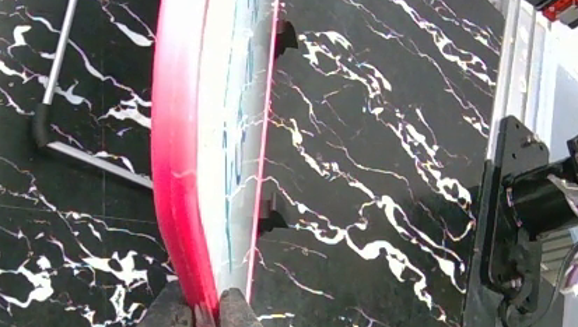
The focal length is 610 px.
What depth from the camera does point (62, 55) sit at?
1.178 ft

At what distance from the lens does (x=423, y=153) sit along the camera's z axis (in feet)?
1.82

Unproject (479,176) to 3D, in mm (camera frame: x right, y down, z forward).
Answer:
(177, 14, 596)

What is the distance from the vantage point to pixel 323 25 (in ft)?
1.73

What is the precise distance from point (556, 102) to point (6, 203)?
636 millimetres

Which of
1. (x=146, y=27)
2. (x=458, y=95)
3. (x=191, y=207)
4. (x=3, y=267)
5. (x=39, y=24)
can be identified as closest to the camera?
(x=191, y=207)

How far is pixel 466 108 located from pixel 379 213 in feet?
0.62

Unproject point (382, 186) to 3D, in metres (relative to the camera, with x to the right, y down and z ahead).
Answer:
(0.074, 0.020, 0.504)

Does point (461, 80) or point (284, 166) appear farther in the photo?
point (461, 80)

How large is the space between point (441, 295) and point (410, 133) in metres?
0.14

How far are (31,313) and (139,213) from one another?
0.293 feet

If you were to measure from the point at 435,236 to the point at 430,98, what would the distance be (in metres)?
0.14

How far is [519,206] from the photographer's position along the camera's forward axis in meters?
0.58

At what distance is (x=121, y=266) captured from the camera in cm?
33.7

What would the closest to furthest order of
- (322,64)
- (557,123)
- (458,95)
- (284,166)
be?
1. (284,166)
2. (322,64)
3. (458,95)
4. (557,123)

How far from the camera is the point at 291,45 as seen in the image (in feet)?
1.61

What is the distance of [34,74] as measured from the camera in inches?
13.60

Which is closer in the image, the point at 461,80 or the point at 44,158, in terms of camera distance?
the point at 44,158

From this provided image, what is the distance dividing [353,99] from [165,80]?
0.44m

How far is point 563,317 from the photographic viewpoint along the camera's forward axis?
23.72 inches

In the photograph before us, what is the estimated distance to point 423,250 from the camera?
509 mm

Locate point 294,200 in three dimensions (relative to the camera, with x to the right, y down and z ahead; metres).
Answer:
(0.003, 0.027, 0.439)

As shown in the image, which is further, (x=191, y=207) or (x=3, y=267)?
(x=3, y=267)
